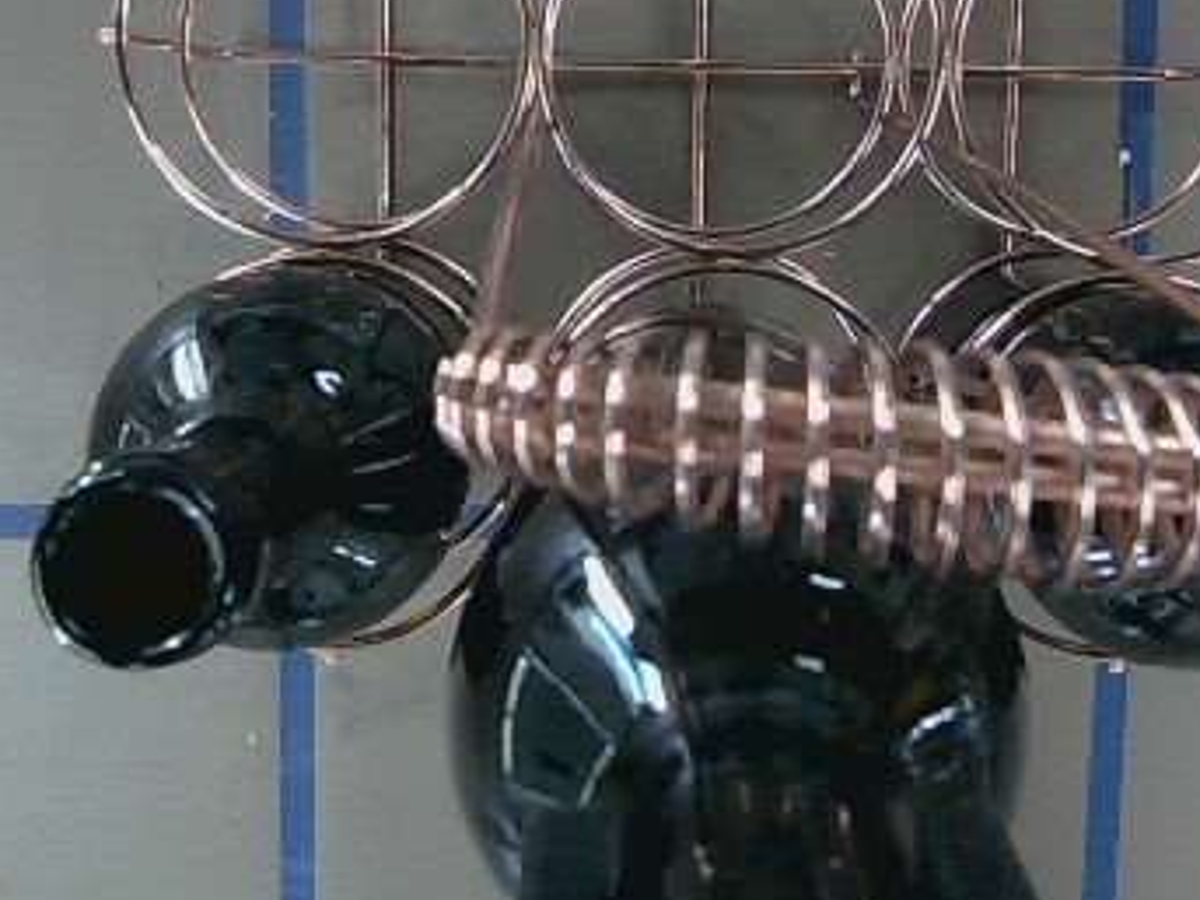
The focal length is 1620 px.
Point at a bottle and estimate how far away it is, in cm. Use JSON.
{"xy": [271, 492], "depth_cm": 23.0}
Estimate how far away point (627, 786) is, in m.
0.157
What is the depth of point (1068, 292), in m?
0.350
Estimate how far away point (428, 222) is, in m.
0.438
